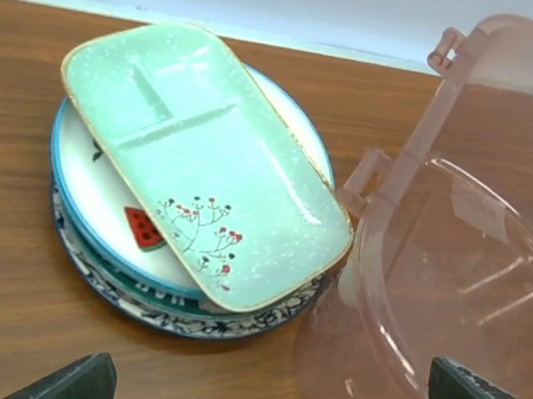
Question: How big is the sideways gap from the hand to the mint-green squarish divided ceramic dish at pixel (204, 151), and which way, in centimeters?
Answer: left by 5.8cm

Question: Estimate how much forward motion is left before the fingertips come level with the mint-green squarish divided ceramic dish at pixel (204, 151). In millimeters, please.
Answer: 248mm

